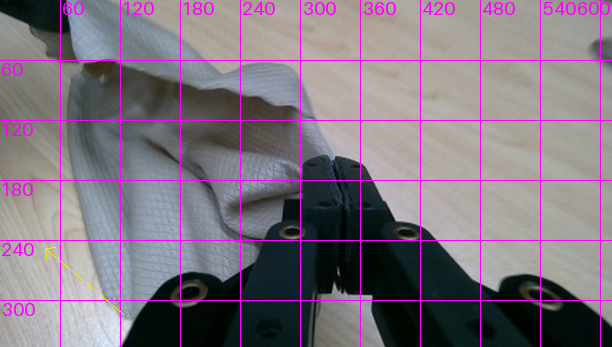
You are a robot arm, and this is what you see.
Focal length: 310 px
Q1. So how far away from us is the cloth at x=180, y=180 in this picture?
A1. 17.6 cm

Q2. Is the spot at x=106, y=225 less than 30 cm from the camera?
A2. Yes

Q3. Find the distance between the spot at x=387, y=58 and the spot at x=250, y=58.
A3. 10.8 cm

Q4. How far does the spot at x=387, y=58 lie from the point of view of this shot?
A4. 24.7 cm

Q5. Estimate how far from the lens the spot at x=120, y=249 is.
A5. 15.8 cm

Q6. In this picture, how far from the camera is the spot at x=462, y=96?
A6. 22.6 cm

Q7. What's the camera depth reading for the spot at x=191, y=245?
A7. 15.4 cm

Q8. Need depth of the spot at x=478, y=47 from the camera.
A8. 25.9 cm

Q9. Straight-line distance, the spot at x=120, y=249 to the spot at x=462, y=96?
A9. 23.8 cm

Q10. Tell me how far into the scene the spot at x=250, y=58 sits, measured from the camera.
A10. 24.4 cm

